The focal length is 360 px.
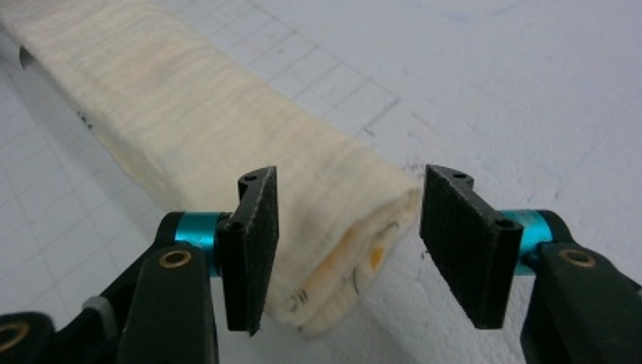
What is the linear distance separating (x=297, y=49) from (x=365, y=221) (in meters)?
0.12

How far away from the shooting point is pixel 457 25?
0.19 m

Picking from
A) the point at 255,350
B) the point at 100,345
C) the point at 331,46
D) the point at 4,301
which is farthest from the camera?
the point at 331,46

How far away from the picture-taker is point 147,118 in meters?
0.17

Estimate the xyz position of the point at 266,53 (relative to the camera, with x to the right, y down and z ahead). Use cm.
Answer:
(-3.0, -7.2, 19.6)

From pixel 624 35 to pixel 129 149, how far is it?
24.1 centimetres

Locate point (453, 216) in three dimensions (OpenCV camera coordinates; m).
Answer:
(0.031, 0.008, 0.084)

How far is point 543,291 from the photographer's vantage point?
0.214 feet

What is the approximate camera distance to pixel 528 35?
0.18 metres

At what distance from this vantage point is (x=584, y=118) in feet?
0.50

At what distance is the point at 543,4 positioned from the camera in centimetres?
18.9

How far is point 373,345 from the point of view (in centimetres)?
11.8

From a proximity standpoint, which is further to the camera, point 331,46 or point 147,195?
point 331,46

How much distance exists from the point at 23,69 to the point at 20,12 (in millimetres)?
38

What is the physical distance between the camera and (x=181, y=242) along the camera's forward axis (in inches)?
3.01

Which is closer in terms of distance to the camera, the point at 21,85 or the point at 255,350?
the point at 255,350

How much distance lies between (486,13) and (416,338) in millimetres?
170

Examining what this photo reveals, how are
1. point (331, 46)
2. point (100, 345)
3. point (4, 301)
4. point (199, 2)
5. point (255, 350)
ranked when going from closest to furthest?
point (100, 345)
point (255, 350)
point (4, 301)
point (331, 46)
point (199, 2)

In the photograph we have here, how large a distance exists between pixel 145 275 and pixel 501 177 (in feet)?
0.43

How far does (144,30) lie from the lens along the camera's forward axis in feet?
0.67

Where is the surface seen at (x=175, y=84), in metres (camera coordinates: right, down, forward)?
(-0.075, -0.051, 0.181)

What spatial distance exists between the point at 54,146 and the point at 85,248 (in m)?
0.07

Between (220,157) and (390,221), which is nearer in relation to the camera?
(390,221)
